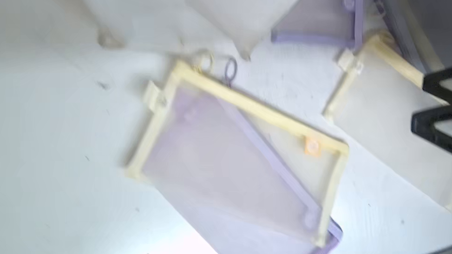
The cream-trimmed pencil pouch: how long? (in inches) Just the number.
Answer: 9.0
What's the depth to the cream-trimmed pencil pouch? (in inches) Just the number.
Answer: 13.7
